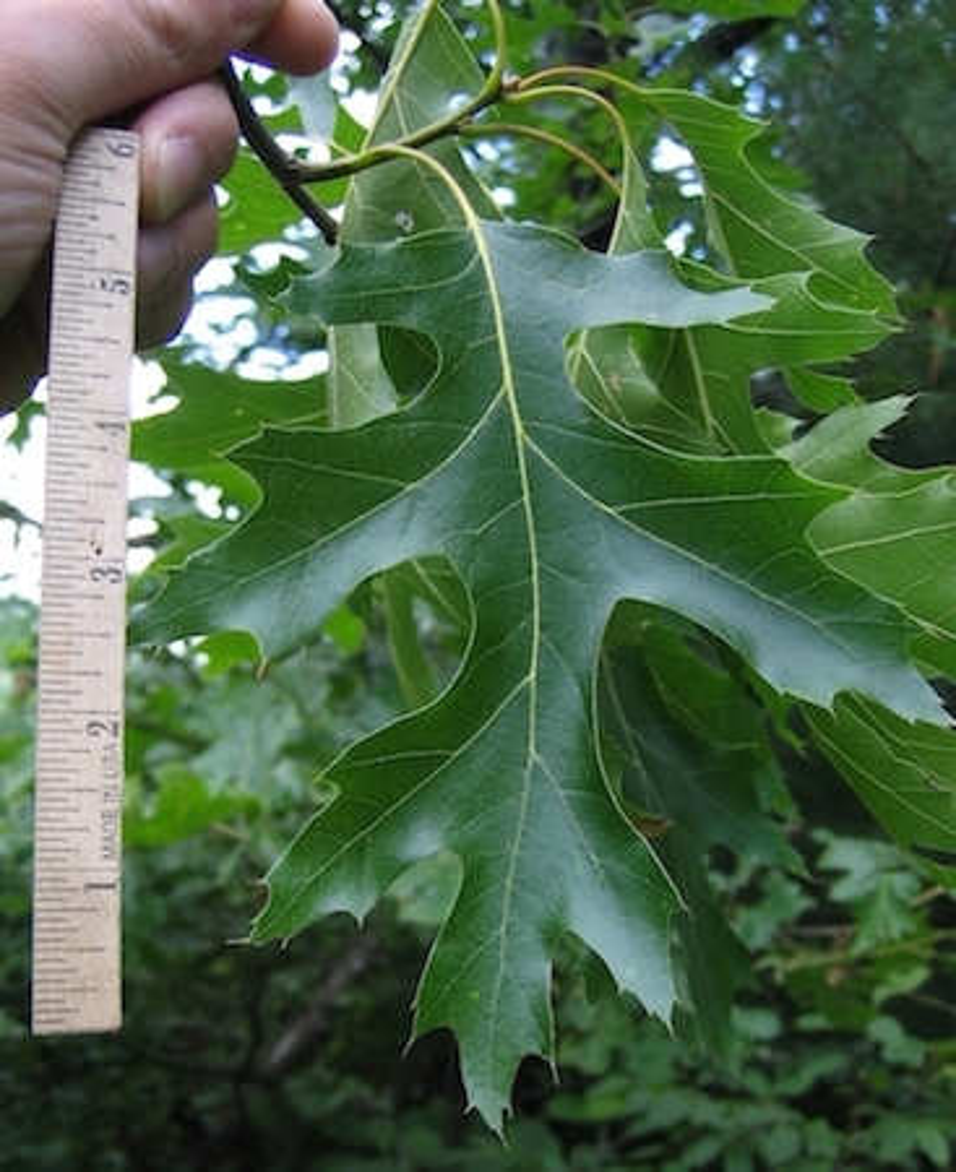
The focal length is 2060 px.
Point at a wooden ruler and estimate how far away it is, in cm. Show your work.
Location: (82, 589)
Edges: (74, 1027), (97, 128)
Span in pixels = sqrt((97 - 74)**2 + (1027 - 128)**2) = 899 px
Physical span ~ 15.3 cm
Depth = focal length * physical span / span in pixels = 2060 * 15.3 / 899 = 35.1 cm
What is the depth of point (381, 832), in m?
0.374
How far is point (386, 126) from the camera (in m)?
0.429
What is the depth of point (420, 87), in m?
0.431
